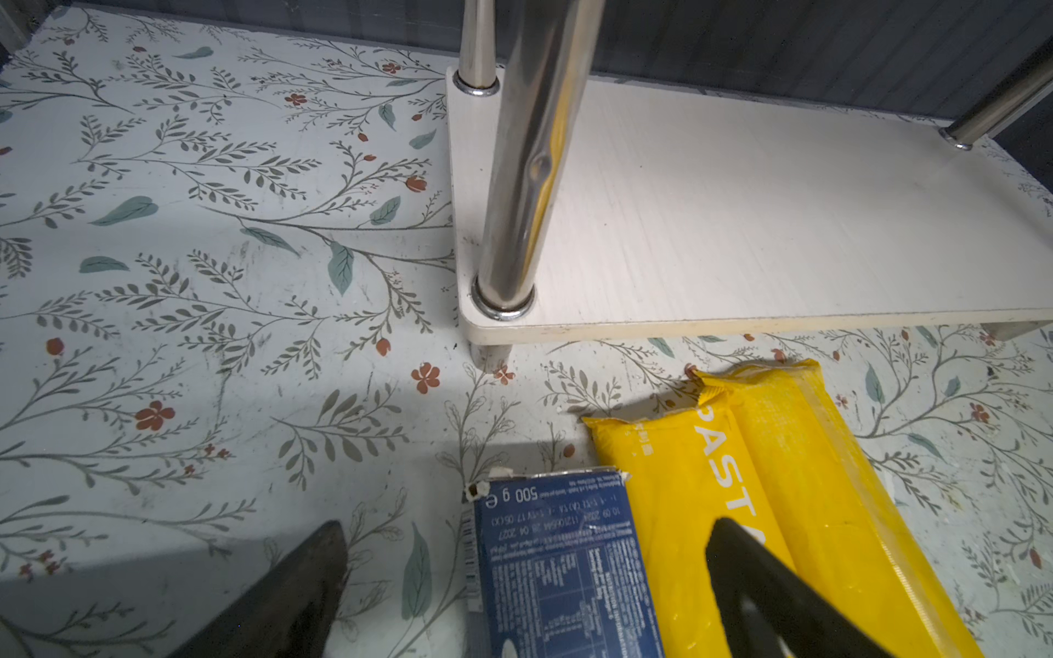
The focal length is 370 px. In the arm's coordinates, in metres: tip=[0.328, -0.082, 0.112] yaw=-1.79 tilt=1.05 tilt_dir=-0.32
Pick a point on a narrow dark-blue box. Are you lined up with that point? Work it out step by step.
Narrow dark-blue box: pixel (557, 579)
Going straight down, the gripper lands at: (497, 553)
Gap right in the picture ≈ 0.025 m
Gap up in the picture ≈ -0.008 m
Picture right, in the arm's axes = (cos(yaw), sin(yaw)) = (cos(-1.79), sin(-1.79)) = (-0.217, -0.976)
Picture up, in the arm's axes = (-sin(yaw), cos(yaw)) = (0.976, -0.217)
Move = gap right × picture right + gap up × picture up = 0.025 × (-0.217, -0.976) + (-0.008) × (0.976, -0.217) = (-0.013, -0.023) m
Target = tip + move = (0.328, -0.082) + (-0.013, -0.023) = (0.315, -0.105) m
Distance to move = √((-0.013)² + (-0.023)²) = 0.026 m
Lined up (within 0.02 m)? 0.026 ≥ 0.02, so no
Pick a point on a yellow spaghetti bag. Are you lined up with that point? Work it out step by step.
Yellow spaghetti bag: pixel (861, 560)
Going straight down, the gripper lands at: (497, 553)
Gap right in the picture ≈ 0.180 m
Gap up in the picture ≈ -0.001 m
Picture right, in the arm's axes = (cos(yaw), sin(yaw)) = (cos(-1.79), sin(-1.79)) = (-0.217, -0.976)
Picture up, in the arm's axes = (-sin(yaw), cos(yaw)) = (0.976, -0.217)
Move = gap right × picture right + gap up × picture up = 0.180 × (-0.217, -0.976) + (-0.001) × (0.976, -0.217) = (-0.040, -0.175) m
Target = tip + move = (0.328, -0.082) + (-0.040, -0.175) = (0.288, -0.257) m
Distance to move = √((-0.040)² + (-0.175)²) = 0.180 m
Lined up (within 0.02 m)? 0.180 ≥ 0.02, so no
